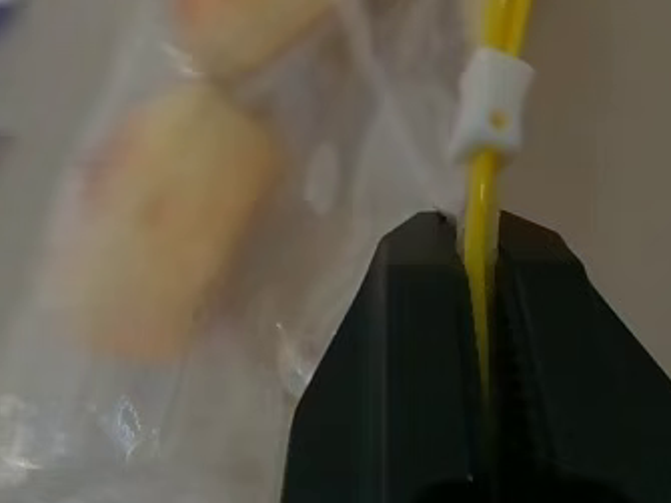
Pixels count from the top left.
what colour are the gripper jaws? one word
Black
The small white slider at [491, 107] is how far from the camera? Use mm.
85 mm.
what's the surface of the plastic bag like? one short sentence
It's clear and wrinkled, with shiny highlights.
Can you estimate how far the surface at [505, 247] is from the small white slider at [491, 107]? Use mm.
16 mm.
Depth reading at the surface at [629, 413]? Use mm.
63 mm.
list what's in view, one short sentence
Dark gripper jaws, a yellow cord with a small white slider on it, and a clear plastic bag with blurry yellowish-orange items.
